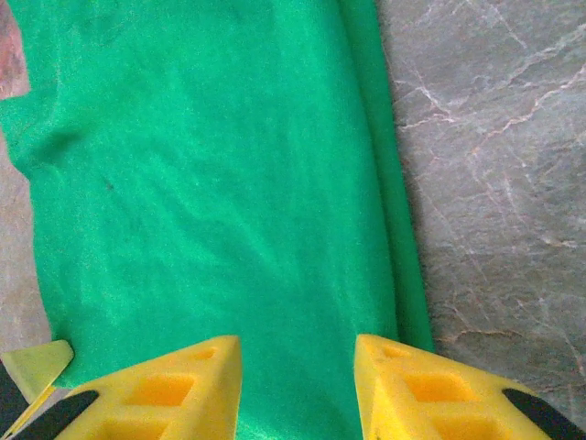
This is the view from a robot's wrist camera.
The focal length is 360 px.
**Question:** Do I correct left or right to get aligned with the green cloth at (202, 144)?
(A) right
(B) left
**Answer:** B

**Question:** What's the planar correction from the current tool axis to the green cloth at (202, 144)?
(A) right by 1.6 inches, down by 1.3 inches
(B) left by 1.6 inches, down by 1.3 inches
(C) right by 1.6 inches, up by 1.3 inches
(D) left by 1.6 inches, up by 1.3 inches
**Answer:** D

